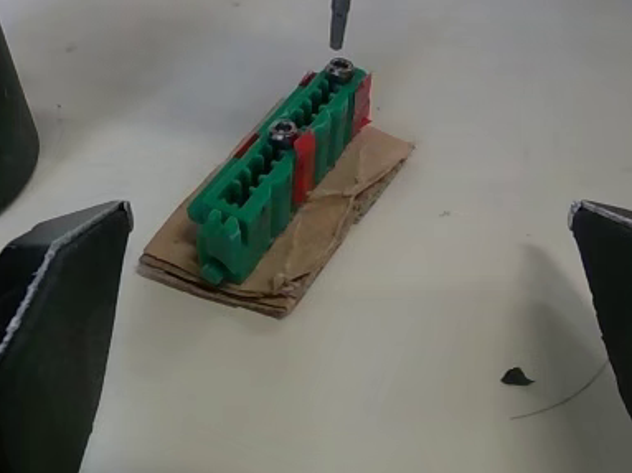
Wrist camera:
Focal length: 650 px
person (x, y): not found
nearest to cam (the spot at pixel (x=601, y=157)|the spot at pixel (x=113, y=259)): the spot at pixel (x=113, y=259)
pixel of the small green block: (x=278, y=170)
